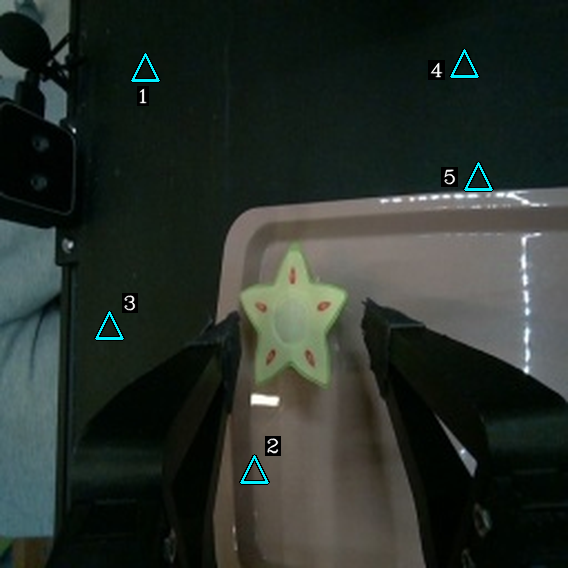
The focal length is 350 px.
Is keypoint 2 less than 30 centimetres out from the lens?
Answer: Yes
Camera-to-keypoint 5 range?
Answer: Around 16.6 centimetres
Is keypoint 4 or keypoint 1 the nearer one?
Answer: Keypoint 4
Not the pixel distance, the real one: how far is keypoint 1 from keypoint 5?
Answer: Around 20.8 centimetres
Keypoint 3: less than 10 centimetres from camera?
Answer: No
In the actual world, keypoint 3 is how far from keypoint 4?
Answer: Around 22.7 centimetres
